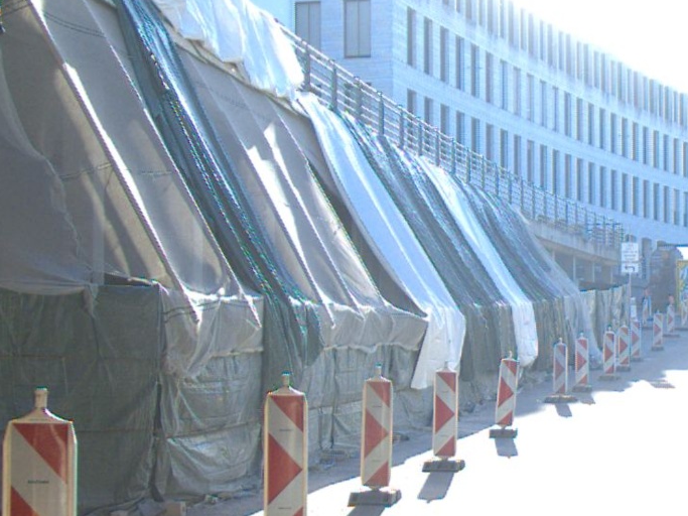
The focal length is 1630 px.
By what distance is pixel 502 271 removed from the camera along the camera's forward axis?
39819 mm

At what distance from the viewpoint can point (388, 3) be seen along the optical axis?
75456 millimetres

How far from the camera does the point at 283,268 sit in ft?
67.0

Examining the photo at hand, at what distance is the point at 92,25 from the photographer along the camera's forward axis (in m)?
17.7

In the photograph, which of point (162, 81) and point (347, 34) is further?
point (347, 34)

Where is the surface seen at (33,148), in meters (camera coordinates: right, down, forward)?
(-2.77, -0.93, 15.31)

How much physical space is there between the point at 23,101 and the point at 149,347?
2.55 meters

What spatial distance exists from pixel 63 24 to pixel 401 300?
11768mm

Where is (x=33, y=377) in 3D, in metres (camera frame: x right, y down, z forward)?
(-2.54, 0.95, 13.96)

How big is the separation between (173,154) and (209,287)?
6.48ft

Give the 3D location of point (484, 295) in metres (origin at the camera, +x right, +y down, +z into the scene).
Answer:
(2.93, 0.76, 34.16)

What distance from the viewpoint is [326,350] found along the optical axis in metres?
21.0

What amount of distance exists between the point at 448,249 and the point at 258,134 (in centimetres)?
1166

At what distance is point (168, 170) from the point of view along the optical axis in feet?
57.7

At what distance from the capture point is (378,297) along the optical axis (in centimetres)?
2471

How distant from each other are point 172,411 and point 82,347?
1.33 m

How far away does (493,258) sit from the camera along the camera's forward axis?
39949mm

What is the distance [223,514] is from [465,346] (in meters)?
16.0

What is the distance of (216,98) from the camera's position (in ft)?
71.1
